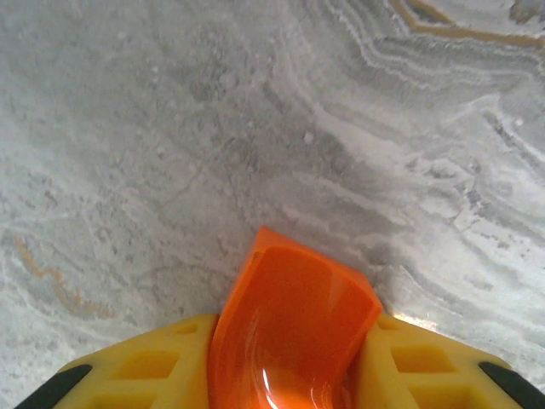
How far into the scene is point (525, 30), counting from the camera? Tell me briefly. Looks like 7.9 centimeters.
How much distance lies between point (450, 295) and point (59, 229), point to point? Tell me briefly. Close to 10.8 centimeters.
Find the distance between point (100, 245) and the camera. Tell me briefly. 8.9 centimeters.
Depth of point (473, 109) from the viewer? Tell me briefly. Depth: 8.3 centimeters.
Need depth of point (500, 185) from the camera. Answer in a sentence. The depth is 8.6 centimeters.
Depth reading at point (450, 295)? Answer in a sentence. Point (450, 295) sits about 9.2 centimeters away.
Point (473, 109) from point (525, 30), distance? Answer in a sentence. It's about 2.1 centimeters.
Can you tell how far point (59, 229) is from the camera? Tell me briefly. Somewhere near 8.8 centimeters.
